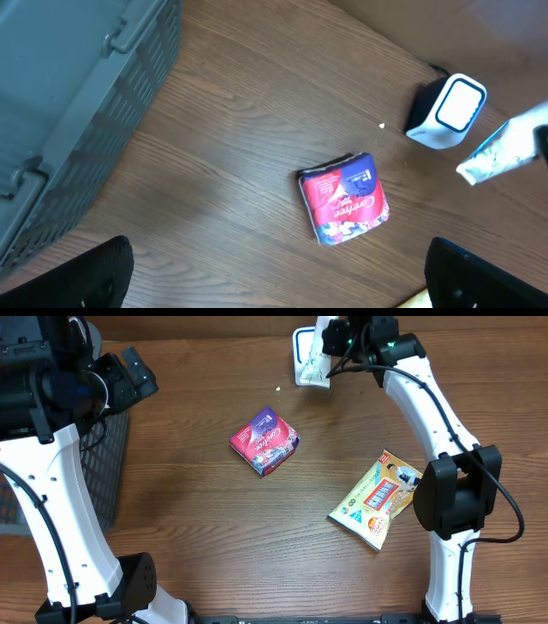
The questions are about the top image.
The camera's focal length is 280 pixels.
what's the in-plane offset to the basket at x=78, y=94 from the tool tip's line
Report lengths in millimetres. left by 163 mm, up by 17 mm
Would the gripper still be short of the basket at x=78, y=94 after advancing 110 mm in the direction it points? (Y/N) Y
